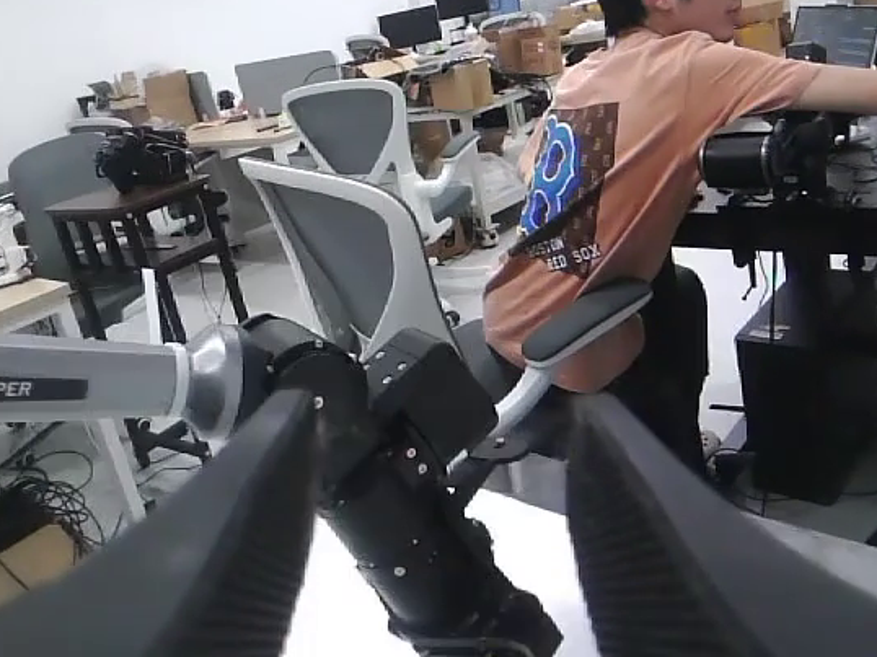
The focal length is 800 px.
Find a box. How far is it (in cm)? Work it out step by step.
Pixel: (463, 87)
Edge pixels: (430, 92), (491, 82)
Apparent size = sqrt((491 - 430)**2 + (92 - 82)**2) = 62 px
Actual size ~ 27.3 cm
Distance = focal length * actual size / apparent size = 800 * 27.3 / 62 = 352.3 cm
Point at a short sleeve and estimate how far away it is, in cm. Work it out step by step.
Pixel: (737, 82)
Edge pixels: (690, 78), (793, 103)
Apparent size = sqrt((793 - 690)**2 + (103 - 78)**2) = 106 px
Actual size ~ 14.3 cm
Distance = focal length * actual size / apparent size = 800 * 14.3 / 106 = 107.9 cm
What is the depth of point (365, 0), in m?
5.77
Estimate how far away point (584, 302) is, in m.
1.32
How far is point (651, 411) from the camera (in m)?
1.62
